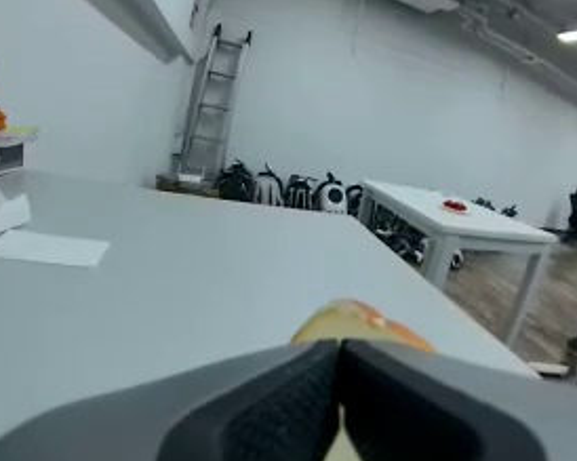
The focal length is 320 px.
The distance between the lens and the surface at 424,148 is 351 centimetres.
From the lens, the bread seen at 363,323 is about 16 centimetres away.
Measured from the camera, the surface at 354,171 is 342 centimetres away.
The surface at 403,93 lies at roughly 327 centimetres from the camera.
Going straight from the bread seen at 363,323 to the surface at 171,114 covers 296 centimetres.
In this photo, of the surface at 464,121 and the surface at 565,194, the more distant one is the surface at 565,194.
The depth at the surface at 540,173 is 400 centimetres.
